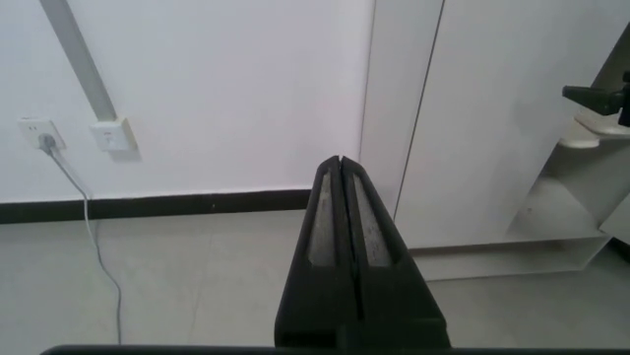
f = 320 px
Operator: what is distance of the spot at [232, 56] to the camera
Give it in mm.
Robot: 566 millimetres
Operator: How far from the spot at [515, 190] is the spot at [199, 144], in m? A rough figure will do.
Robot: 0.58 metres
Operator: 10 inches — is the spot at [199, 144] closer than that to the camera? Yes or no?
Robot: No
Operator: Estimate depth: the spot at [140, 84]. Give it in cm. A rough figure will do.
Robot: 58 centimetres
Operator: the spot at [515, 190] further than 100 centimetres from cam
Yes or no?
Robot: No
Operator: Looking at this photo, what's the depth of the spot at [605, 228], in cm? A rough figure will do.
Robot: 58 centimetres
